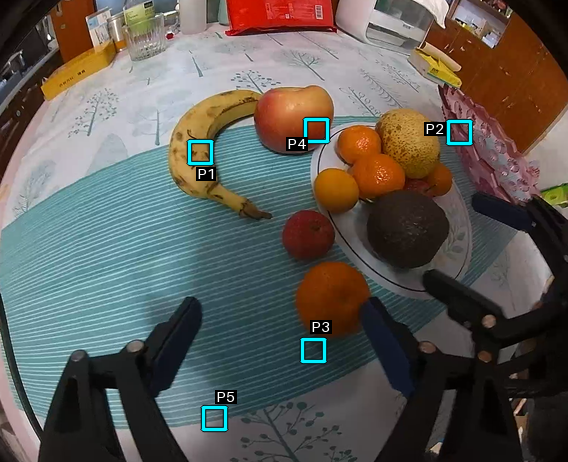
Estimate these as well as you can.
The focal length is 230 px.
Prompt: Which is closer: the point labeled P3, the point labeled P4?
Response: The point labeled P3.

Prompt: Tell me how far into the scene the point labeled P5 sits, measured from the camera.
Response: 10.4 centimetres.

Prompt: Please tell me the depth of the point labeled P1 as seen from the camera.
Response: 15.3 centimetres.

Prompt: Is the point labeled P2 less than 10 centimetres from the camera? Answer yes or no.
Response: No.

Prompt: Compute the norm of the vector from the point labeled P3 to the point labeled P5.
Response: 8.3 centimetres.

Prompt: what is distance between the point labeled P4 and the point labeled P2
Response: 17.1 centimetres.

